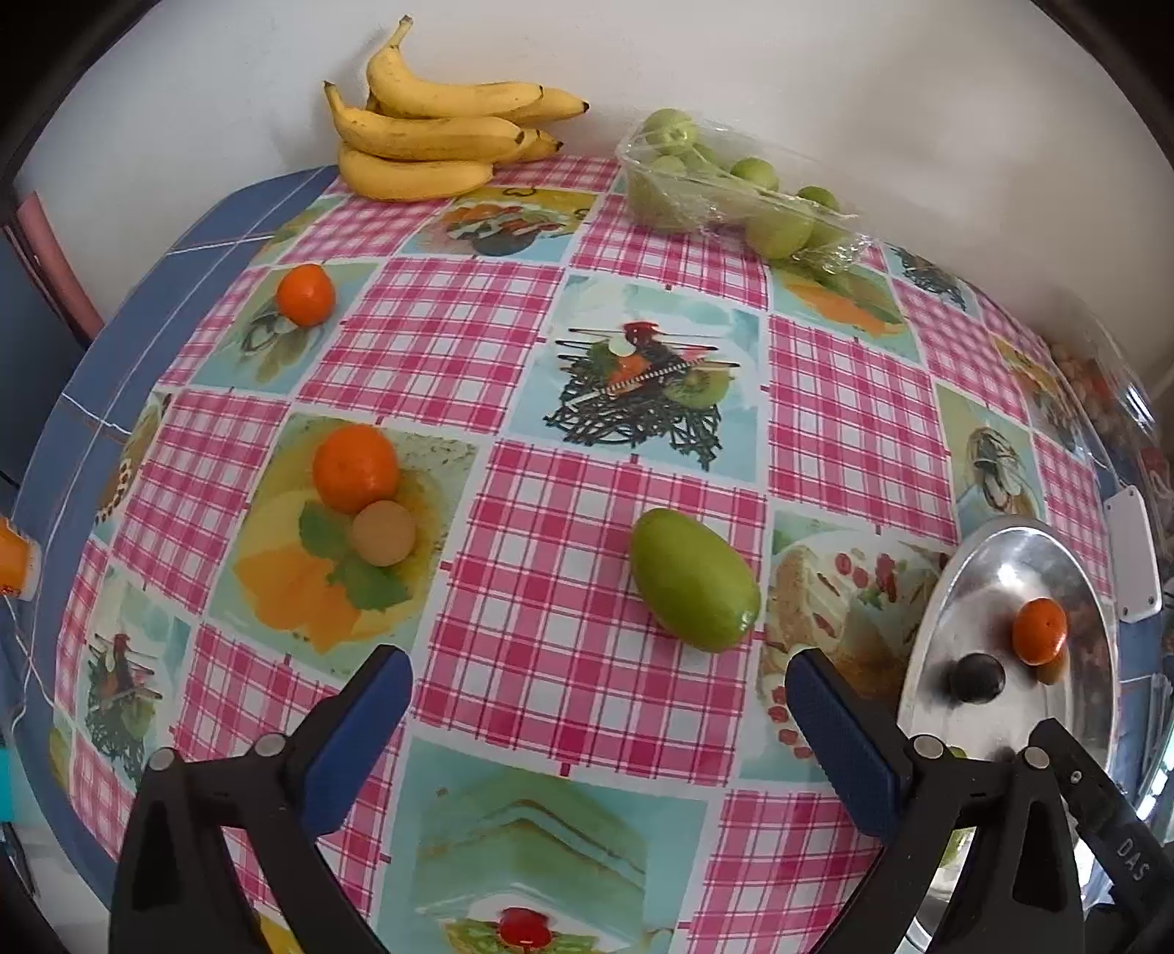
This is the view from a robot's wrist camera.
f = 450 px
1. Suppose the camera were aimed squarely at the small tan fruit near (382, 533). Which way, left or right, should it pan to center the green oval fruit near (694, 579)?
Right
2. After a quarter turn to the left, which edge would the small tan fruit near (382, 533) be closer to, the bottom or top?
Bottom
